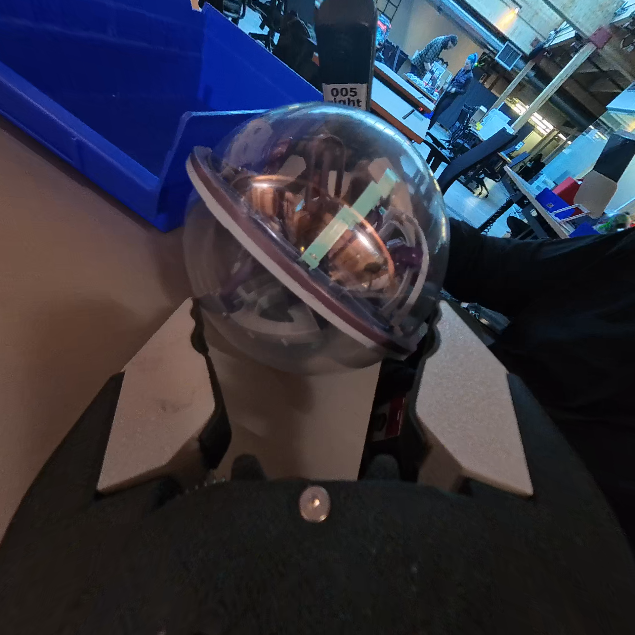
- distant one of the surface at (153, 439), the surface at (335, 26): the surface at (335, 26)
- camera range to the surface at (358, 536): 46mm
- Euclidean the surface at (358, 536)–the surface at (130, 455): 53mm
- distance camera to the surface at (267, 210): 108mm
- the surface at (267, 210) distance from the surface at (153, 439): 87mm
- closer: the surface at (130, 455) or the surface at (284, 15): the surface at (130, 455)
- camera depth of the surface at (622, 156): 1699mm
